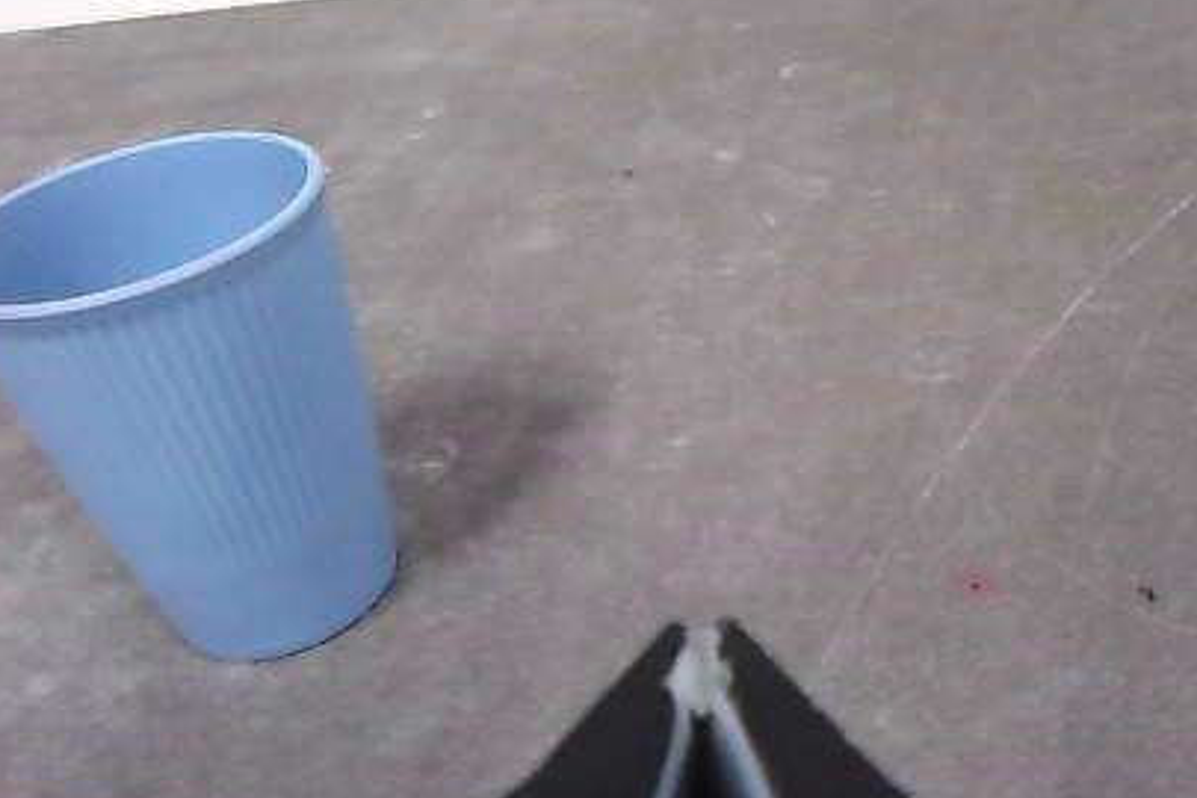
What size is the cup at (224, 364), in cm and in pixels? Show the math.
Physical span: about 12.0 cm
Edge pixels: (79, 163), (383, 585)
Span in the image = sqrt((383 - 79)^2 + (585 - 163)^2) = 520 px
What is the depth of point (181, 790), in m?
0.29
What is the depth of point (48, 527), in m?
0.38
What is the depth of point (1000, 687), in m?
0.27
